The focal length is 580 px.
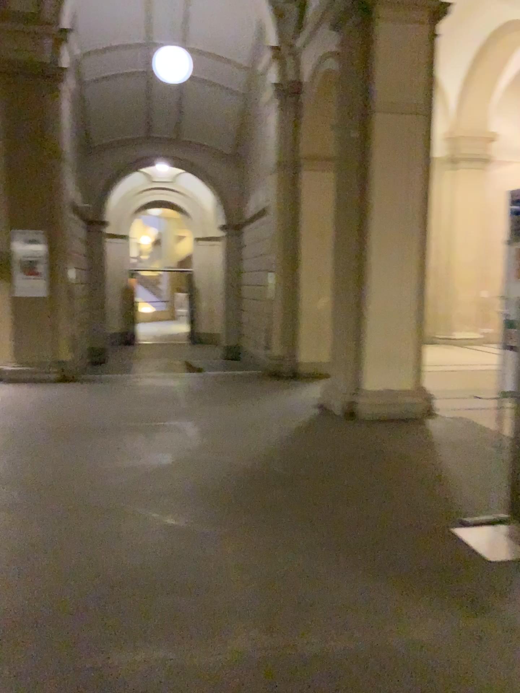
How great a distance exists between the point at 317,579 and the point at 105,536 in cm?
119

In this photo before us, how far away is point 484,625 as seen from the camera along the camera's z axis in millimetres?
2400

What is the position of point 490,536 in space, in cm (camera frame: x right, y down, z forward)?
(122, 104, 306)

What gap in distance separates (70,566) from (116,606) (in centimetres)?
46

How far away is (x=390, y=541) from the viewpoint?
3.16m

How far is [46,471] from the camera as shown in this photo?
4195 mm

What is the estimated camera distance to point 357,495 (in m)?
3.82

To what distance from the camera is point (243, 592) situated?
261 centimetres

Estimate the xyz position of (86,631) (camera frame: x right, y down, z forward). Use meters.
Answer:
(-0.69, 1.17, 2.32)

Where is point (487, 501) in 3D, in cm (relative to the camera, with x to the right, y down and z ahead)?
(149, 106, 377)

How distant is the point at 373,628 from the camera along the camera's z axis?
237 centimetres

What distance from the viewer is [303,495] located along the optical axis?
3.82 m

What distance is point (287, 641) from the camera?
89.4 inches

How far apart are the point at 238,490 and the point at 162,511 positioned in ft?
1.96

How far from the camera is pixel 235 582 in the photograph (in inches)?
106
